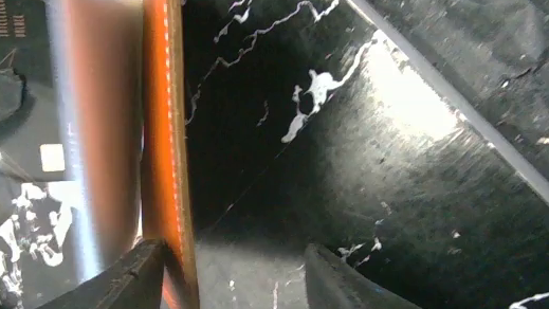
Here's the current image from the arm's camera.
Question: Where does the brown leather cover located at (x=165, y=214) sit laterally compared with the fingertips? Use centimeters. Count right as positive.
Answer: -2.0

